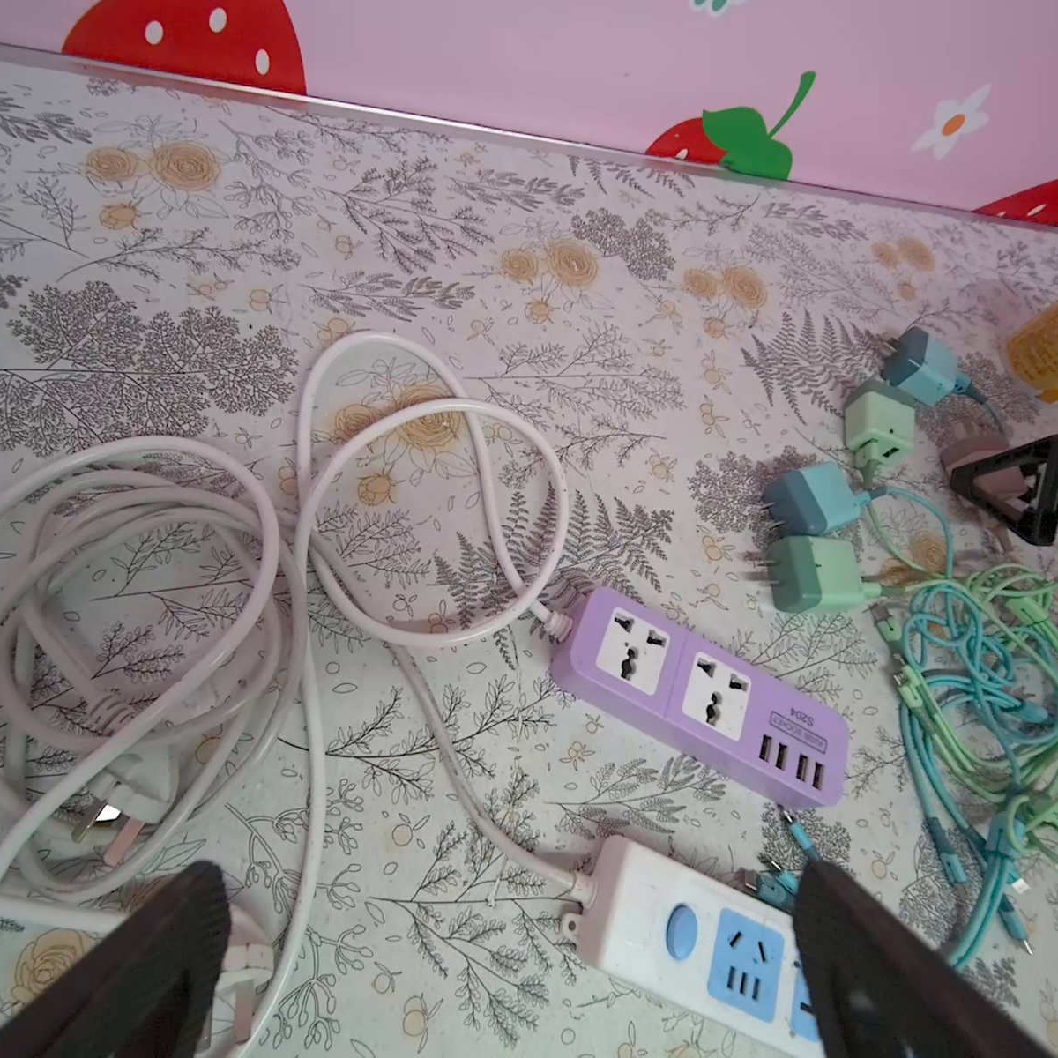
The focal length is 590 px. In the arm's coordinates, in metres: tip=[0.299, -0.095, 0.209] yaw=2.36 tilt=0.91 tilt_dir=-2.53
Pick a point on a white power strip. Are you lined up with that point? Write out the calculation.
White power strip: pixel (696, 942)
Where the gripper would land if lowered straight down: (407, 862)
Gap right in the picture ≈ 0.128 m
Gap up in the picture ≈ -0.031 m
Picture right, in the arm's axes = (cos(yaw), sin(yaw)) = (cos(2.36), sin(2.36)) = (-0.710, 0.704)
Picture up, in the arm's axes = (-sin(yaw), cos(yaw)) = (-0.704, -0.710)
Move = gap right · picture right + gap up · picture up = 0.128 · (-0.710, 0.704) + (-0.031) · (-0.704, -0.710) = (-0.069, 0.112) m
New position = tip + move = (0.299, -0.095) + (-0.069, 0.112) = (0.230, 0.017) m
Distance to move = √((-0.069)² + 0.112²) = 0.132 m
Lined up (within 0.02 m)? 0.132 ≥ 0.02, so no
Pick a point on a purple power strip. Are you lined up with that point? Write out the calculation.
Purple power strip: pixel (631, 663)
Where the gripper would land if lowered straight down: (407, 862)
Gap right in the picture ≈ 0.105 m
Gap up in the picture ≈ 0.086 m
Picture right, in the arm's axes = (cos(yaw), sin(yaw)) = (cos(2.36), sin(2.36)) = (-0.710, 0.704)
Picture up, in the arm's axes = (-sin(yaw), cos(yaw)) = (-0.704, -0.710)
Move = gap right · picture right + gap up · picture up = 0.105 · (-0.710, 0.704) + 0.086 · (-0.704, -0.710) = (-0.135, 0.013) m
New position = tip + move = (0.299, -0.095) + (-0.135, 0.013) = (0.164, -0.082) m
Distance to move = √((-0.135)² + 0.013²) = 0.136 m
Lined up (within 0.02 m)? 0.136 ≥ 0.02, so no
